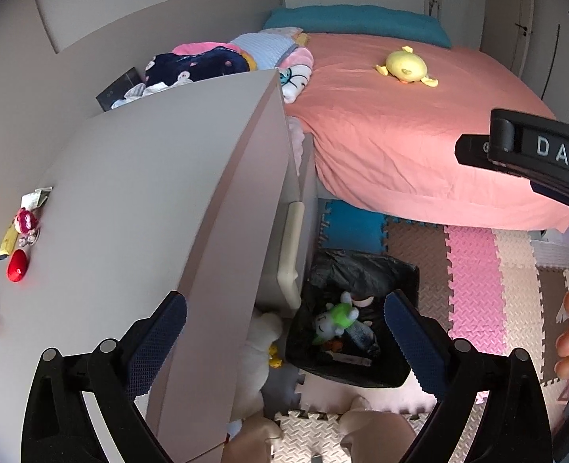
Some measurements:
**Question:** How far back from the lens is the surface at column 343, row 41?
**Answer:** About 112.0 centimetres.

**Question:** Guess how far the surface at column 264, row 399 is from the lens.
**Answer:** About 68.2 centimetres.

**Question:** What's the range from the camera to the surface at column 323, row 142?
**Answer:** About 71.8 centimetres.

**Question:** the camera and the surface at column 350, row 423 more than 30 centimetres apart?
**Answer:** Yes.

